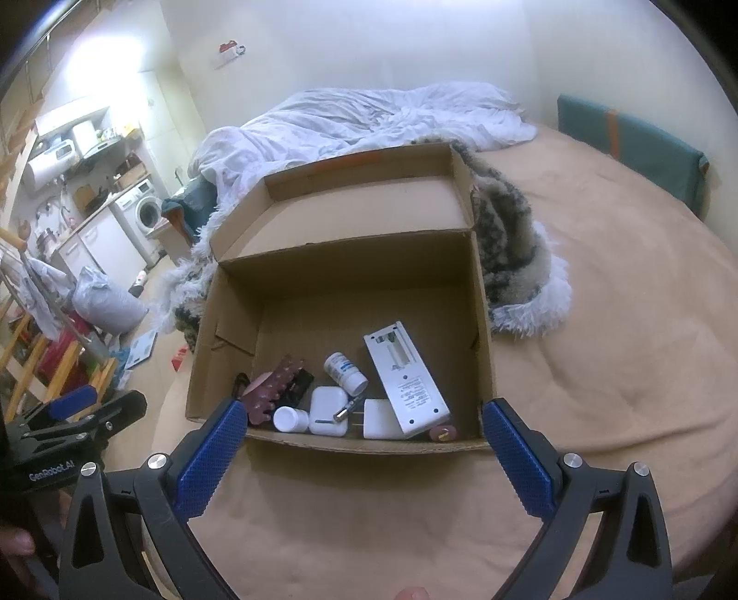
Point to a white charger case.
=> (327,410)
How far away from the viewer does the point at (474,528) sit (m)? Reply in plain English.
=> Maybe 0.188 metres.
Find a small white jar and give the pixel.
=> (290,419)
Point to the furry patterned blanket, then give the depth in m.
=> (512,240), 0.339 metres
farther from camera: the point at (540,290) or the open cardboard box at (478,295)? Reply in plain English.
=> The point at (540,290) is the more distant one.
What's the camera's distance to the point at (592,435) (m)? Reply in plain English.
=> 0.203 metres or so.
